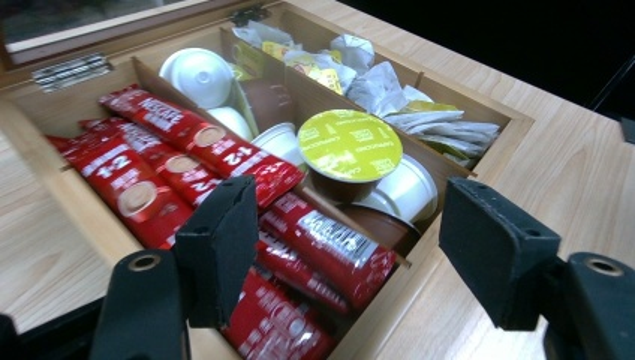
Kindly provide the distance between the red sachets @ (186, 167) and the spot at (384, 165).
A. 9.4 centimeters
B. 5.1 centimeters

A.

What is the true 3D distance from the spot at (261, 266) to the spot at (506, 296)?
A. 32.4 centimeters
B. 57.7 centimeters
C. 10.2 centimeters
D. 18.2 centimeters

C.

Guess how far the spot at (72, 159) is from the lens.
A. 23.3 centimeters
B. 15.0 centimeters
C. 55.8 centimeters
D. 36.0 centimeters

B.

